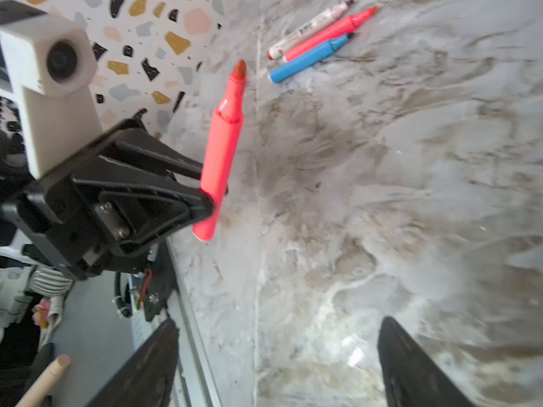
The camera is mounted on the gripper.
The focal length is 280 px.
- Is the white pen seen at (333, 12) to the right of the tool center point of the end effector?
- yes
- Looking at the image, are the gripper's fingertips to the left or to the right of the blue pen seen at (322, 51)?
- left
- Gripper should back off from the blue pen seen at (322, 51). Down or up in the image?
- down
- Does the gripper overshoot the white pen seen at (333, 12) with its fingertips when it advances 230 millimeters in its pointing direction?
- no
